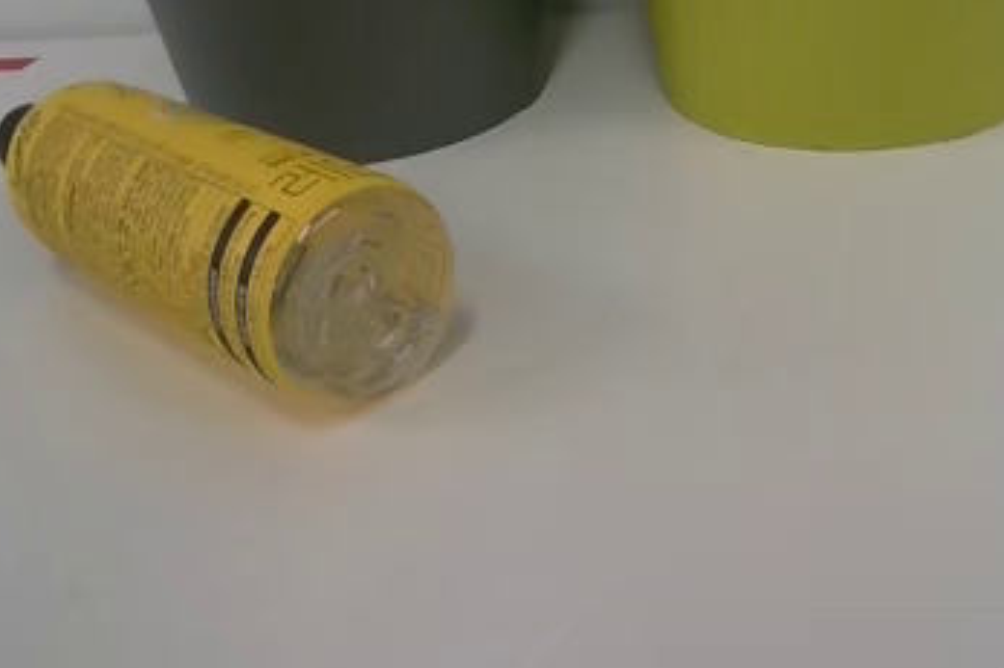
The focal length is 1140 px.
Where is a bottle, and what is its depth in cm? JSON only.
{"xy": [287, 264], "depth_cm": 27.7}
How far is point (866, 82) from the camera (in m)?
0.398
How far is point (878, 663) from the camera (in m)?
0.227
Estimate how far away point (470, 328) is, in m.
0.345
